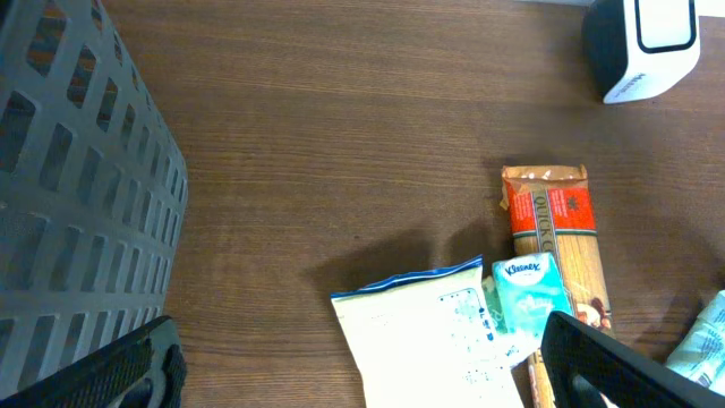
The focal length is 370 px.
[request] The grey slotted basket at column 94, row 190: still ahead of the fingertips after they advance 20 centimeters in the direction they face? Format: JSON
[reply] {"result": false}
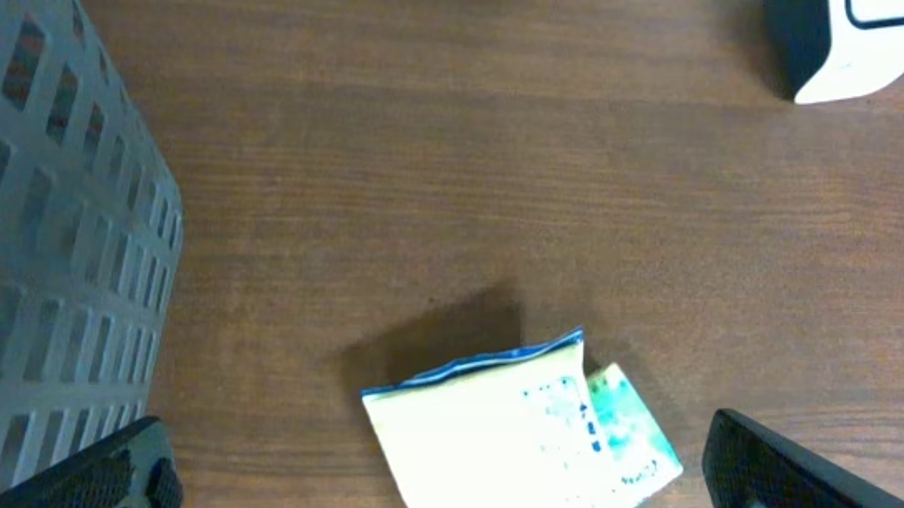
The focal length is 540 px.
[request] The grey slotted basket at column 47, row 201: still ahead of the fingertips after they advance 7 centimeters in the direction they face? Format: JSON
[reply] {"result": true}
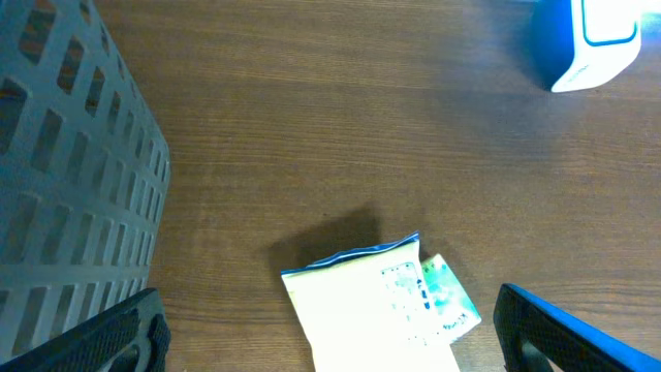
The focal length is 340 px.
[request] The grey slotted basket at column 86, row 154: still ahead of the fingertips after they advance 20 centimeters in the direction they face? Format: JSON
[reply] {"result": false}
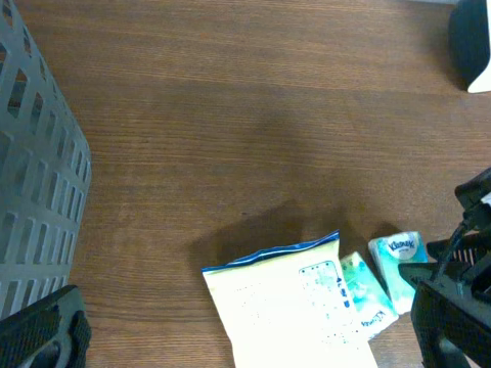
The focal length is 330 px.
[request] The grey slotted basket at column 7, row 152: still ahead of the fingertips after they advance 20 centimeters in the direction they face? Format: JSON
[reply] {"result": false}
